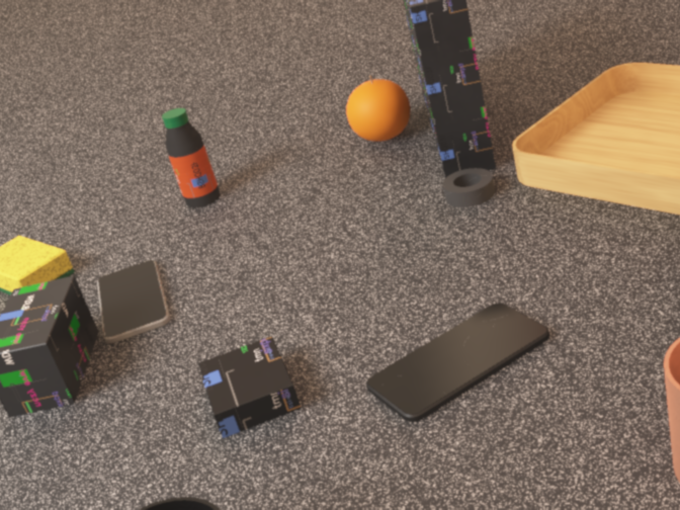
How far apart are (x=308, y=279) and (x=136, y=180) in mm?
443

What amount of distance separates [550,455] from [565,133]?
0.550 m

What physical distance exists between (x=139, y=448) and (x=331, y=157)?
0.550 m

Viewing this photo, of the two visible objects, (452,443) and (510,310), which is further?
(510,310)

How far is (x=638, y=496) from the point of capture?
68.9 cm

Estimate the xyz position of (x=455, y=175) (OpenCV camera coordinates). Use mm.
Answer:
(132, -90, 1134)

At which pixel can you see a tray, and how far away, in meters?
(672, 134), 1.131 meters

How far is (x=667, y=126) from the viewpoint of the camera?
3.768ft

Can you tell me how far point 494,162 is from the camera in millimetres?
1161

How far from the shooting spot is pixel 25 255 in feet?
3.906

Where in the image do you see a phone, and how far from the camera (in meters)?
(456, 361), 0.855 meters

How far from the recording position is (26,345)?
0.925 m

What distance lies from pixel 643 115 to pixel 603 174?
0.661ft

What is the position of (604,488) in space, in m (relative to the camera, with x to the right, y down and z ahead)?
(0.187, 0.165, 0.703)

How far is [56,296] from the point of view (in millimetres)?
994

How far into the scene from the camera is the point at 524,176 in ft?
3.641

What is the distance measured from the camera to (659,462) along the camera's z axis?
2.332 feet
